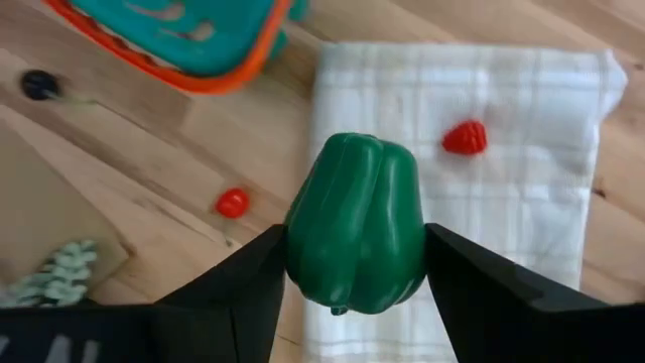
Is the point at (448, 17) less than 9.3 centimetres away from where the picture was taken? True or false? False.
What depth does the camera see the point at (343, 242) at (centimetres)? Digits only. 8.9
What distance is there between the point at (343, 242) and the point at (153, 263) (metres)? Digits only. 0.265
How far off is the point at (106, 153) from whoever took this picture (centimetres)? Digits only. 28.0
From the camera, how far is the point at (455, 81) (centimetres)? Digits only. 21.8
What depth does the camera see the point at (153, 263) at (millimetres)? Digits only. 292
